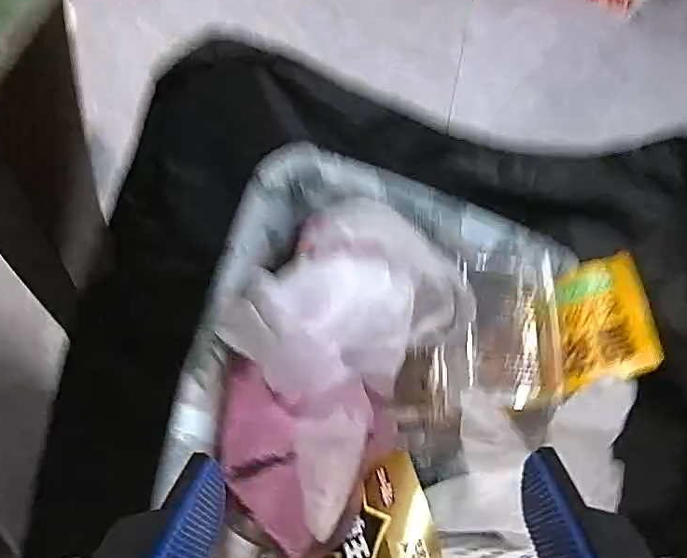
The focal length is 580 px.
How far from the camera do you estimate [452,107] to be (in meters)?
1.21

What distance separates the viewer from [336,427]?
223 millimetres

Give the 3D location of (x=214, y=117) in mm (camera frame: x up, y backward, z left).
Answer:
(118, -401, 94)

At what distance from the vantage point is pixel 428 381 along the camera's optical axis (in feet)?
0.85

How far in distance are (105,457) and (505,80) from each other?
4.210 feet

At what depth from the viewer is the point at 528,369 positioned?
28.5 cm

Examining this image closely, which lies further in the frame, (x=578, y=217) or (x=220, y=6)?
(x=220, y=6)

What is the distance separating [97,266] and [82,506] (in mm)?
179

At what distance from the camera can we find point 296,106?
1.375 feet

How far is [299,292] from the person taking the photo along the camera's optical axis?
0.23 meters

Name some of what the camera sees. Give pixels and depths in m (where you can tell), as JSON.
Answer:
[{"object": "pink cloth", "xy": [263, 435], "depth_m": 0.219}, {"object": "trash bag", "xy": [273, 192], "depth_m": 0.278}, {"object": "gold snack wrapper", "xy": [365, 546], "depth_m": 0.223}, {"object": "yellow packet", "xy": [605, 324], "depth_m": 0.278}, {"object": "black cover", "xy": [655, 210], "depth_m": 0.390}, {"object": "clear plastic bottle", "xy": [488, 331]}]

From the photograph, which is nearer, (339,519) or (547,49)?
(339,519)

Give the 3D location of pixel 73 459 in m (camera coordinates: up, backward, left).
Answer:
(-0.118, -0.342, 0.183)

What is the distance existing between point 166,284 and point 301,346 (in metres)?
0.21

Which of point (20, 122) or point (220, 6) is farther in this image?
point (220, 6)

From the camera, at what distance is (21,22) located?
16.1 cm

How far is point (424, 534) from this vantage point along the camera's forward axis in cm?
22.0

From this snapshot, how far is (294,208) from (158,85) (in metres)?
0.17
